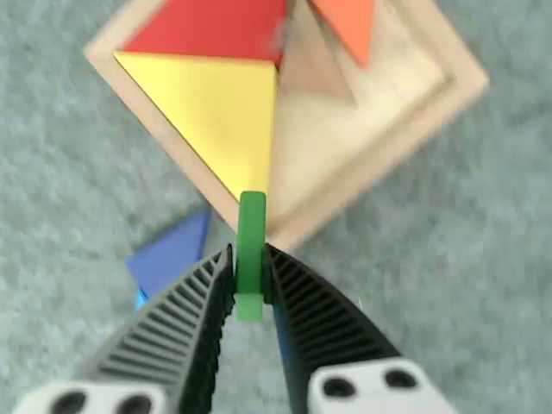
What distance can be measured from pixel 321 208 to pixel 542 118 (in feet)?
0.310

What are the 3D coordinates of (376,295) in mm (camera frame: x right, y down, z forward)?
(49, 39, 177)

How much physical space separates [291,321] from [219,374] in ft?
0.394

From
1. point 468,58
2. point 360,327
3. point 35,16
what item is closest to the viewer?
point 360,327

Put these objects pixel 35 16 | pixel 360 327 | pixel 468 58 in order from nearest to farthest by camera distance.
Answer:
pixel 360 327, pixel 468 58, pixel 35 16

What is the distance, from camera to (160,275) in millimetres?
182

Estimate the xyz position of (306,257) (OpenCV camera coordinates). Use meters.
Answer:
(0.017, 0.022, 0.180)

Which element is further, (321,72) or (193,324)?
(321,72)

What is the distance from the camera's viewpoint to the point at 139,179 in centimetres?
18.7

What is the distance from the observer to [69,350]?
206 mm

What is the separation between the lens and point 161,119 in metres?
0.172

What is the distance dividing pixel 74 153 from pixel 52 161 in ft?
0.043

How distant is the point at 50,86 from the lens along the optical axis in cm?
18.6

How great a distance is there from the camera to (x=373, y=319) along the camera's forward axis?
17.9cm

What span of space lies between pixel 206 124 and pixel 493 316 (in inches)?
5.89

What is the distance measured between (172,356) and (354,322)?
0.138ft

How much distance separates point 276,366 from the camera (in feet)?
0.626

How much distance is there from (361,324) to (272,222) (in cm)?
9.0

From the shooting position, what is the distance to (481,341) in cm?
17.3

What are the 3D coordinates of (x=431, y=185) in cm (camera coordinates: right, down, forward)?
(6.9, -1.0, 16.6)

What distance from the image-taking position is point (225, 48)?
160mm

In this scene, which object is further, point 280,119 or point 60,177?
point 60,177

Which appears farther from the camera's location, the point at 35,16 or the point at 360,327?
the point at 35,16
